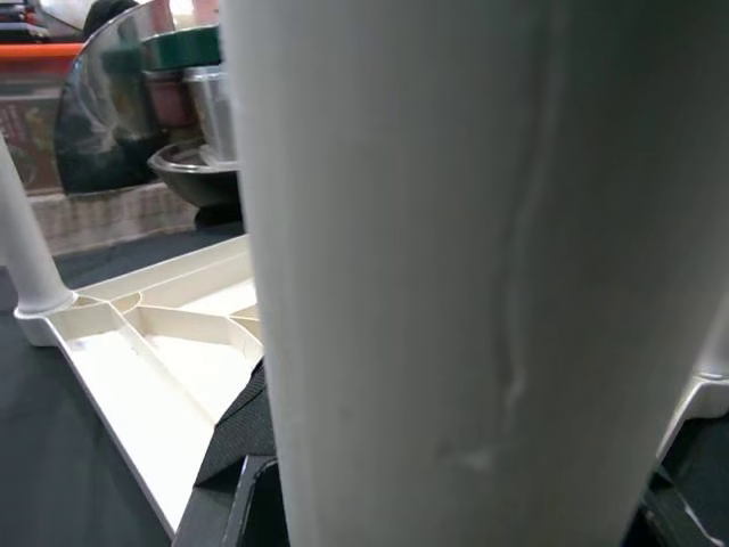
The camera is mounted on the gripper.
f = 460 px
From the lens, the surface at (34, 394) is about 41 centimeters away.
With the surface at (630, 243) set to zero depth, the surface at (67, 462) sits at 30 centimeters.
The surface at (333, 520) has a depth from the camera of 6 centimeters.
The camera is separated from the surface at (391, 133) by 4 centimeters.
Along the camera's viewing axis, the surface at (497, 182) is 4 centimeters out.
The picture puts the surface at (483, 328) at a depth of 4 centimeters.
